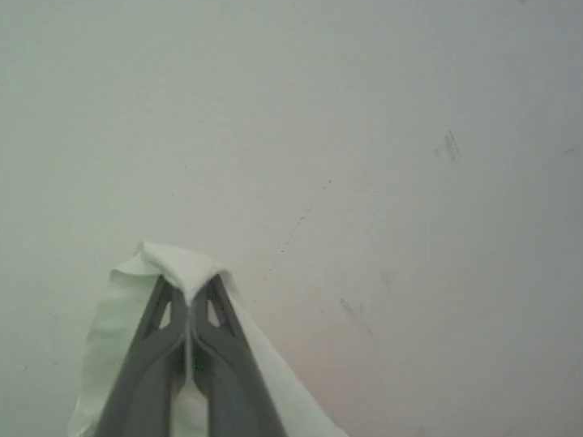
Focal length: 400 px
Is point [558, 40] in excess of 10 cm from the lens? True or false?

true

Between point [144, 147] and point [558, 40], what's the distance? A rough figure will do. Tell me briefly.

Straight line: 22 cm.

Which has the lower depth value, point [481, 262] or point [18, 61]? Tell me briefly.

Point [18, 61] is closer to the camera.

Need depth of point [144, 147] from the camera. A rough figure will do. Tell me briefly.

It's 18 cm away.

